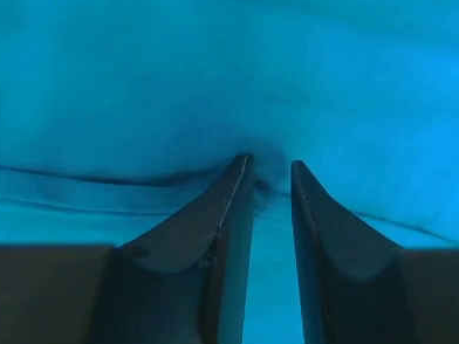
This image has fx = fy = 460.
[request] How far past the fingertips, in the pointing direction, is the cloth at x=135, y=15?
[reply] 1.8cm
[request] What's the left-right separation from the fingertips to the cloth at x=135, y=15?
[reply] 3.6cm left
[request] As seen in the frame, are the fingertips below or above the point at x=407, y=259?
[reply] above
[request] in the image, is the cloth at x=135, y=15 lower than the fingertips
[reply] no
